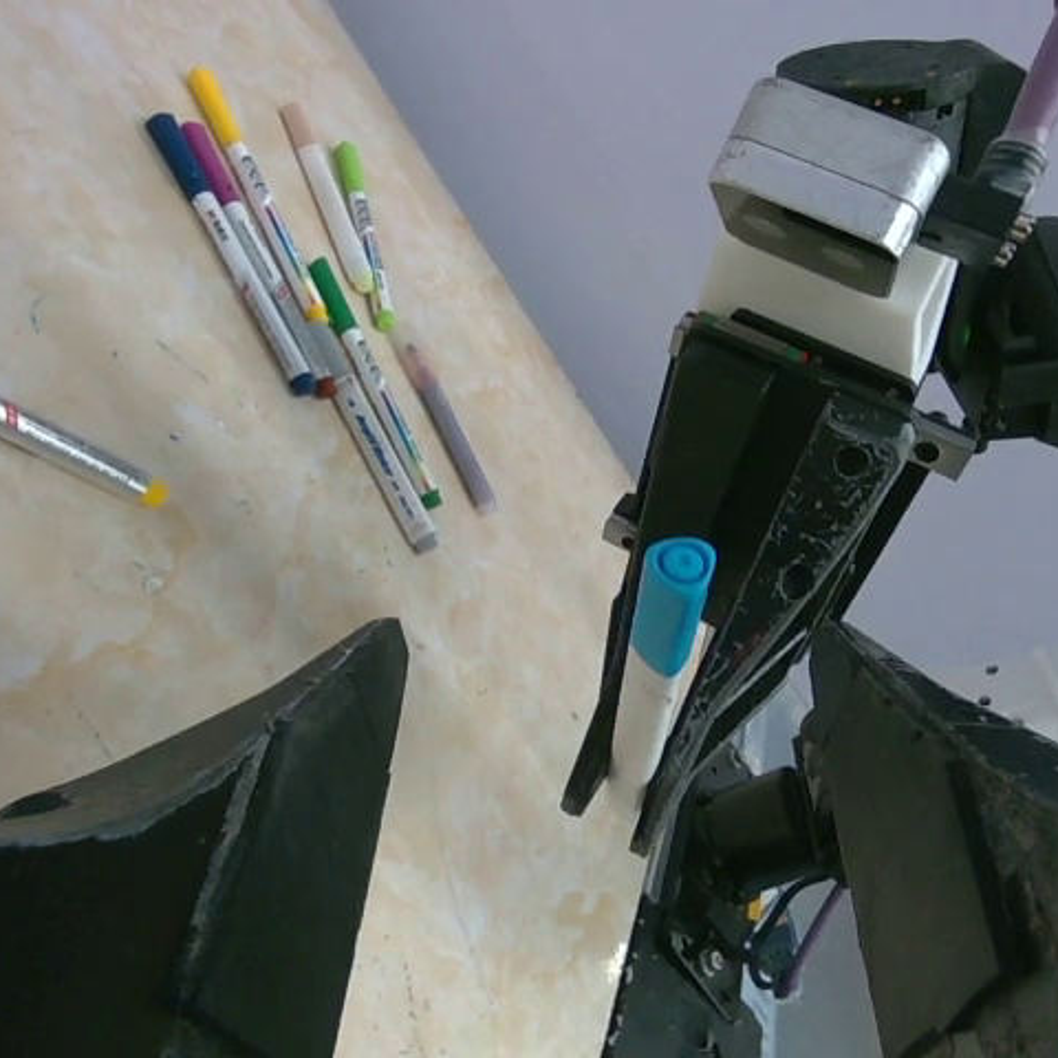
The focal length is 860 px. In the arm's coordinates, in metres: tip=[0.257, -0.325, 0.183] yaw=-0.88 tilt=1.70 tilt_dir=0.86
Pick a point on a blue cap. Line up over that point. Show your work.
Blue cap: pixel (677, 567)
Where the gripper would land: (79, 938)
Offset right in the picture ~ -0.001 m
Offset up in the picture ~ 0.008 m
Picture right, in the arm's axes = (cos(yaw), sin(yaw)) = (cos(-0.88), sin(-0.88)) = (0.637, -0.771)
Picture up, in the arm's axes = (-sin(yaw), cos(yaw)) = (0.771, 0.637)
Move = offset right * picture right + offset up * picture up = -0.001 * (0.637, -0.771) + 0.008 * (0.771, 0.637) = (0.006, 0.006) m
Target = tip + move = (0.257, -0.325) + (0.006, 0.006) = (0.263, -0.319) m
Length of the move = sqrt(0.006**2 + 0.006**2) = 0.008 m
Lined up to begin with (within 0.02 m)? 0.008 < 0.02, so yes
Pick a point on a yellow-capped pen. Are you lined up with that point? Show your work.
Yellow-capped pen: pixel (203, 82)
Where the gripper would land: (79, 938)
Offset right in the picture ~ -0.148 m, after correcting for the viewing angle (in raw pixels, the point is right of the landing spot)
Offset up in the picture ~ 0.361 m
Picture right, in the arm's axes = (cos(yaw), sin(yaw)) = (cos(-0.88), sin(-0.88)) = (0.637, -0.771)
Picture up, in the arm's axes = (-sin(yaw), cos(yaw)) = (0.771, 0.637)
Move = offset right * picture right + offset up * picture up = -0.148 * (0.637, -0.771) + 0.361 * (0.771, 0.637) = (0.184, 0.344) m
Target = tip + move = (0.257, -0.325) + (0.184, 0.344) = (0.441, 0.019) m
Length of the move = sqrt(0.184**2 + 0.344**2) = 0.390 m
Lined up (within 0.02 m)? 0.390 >= 0.02, so no
